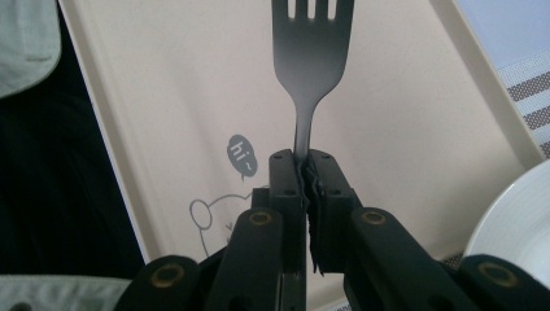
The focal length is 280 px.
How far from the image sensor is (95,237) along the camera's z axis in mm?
248

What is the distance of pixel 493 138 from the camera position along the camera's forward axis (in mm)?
197

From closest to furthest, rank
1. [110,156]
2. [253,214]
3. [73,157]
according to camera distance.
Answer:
[253,214] < [110,156] < [73,157]

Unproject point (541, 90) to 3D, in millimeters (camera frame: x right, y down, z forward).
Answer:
(193, -47, 202)

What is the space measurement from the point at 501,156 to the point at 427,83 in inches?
2.80

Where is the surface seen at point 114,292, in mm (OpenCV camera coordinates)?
(-140, 120, 245)

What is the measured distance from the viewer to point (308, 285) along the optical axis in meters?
0.19

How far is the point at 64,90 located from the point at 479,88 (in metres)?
0.37

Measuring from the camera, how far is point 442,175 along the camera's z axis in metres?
0.20

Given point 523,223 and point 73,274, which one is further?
point 73,274

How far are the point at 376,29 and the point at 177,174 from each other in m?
0.19

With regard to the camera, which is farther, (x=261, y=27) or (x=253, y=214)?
(x=261, y=27)

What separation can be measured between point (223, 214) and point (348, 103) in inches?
4.78

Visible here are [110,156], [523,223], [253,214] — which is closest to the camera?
[253,214]

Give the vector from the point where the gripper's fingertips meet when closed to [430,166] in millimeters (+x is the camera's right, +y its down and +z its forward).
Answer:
(101, 1, 86)

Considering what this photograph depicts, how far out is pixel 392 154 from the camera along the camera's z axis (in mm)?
201

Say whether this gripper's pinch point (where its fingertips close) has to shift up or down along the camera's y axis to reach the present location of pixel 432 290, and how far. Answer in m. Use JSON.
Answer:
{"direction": "down", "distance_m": 0.017}

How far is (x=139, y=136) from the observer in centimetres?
21.2

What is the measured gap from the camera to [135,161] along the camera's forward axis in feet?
0.68

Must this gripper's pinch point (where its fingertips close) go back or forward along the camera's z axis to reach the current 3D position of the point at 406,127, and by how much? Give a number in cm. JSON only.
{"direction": "forward", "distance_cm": 9.1}

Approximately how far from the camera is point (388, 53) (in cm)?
21.1

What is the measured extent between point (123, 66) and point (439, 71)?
241 mm

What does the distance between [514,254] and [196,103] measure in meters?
0.23

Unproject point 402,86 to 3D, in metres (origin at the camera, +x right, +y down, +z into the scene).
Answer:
(0.094, -0.051, 0.207)

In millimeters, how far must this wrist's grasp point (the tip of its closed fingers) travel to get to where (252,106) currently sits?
110

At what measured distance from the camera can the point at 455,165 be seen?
0.647ft

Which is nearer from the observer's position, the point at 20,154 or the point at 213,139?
the point at 213,139
